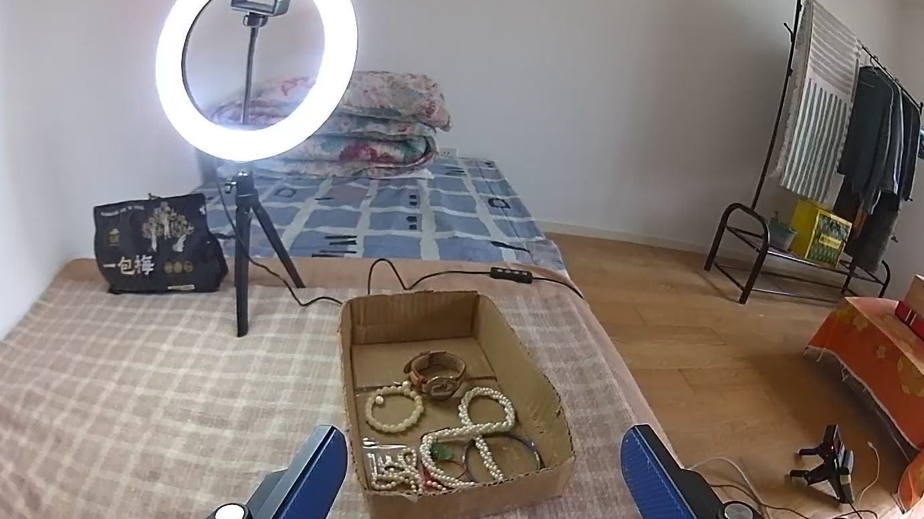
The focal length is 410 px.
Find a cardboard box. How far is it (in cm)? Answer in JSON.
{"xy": [382, 328], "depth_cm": 46.7}
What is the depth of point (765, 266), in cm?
187.1
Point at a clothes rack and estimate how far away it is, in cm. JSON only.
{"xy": [757, 241], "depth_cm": 154.4}
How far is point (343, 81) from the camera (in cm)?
36.2
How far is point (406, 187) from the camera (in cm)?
109.0
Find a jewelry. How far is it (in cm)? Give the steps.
Position in the image: (442, 386)
Edges: (409, 360), (460, 385)
Size in the image = √((460 − 409)² + (385 − 360)²) = 57 px
Real size ≈ 6.0 cm
Depth = focal length × real size ÷ size in the image = 410 × 6.0 ÷ 57 = 43.2 cm
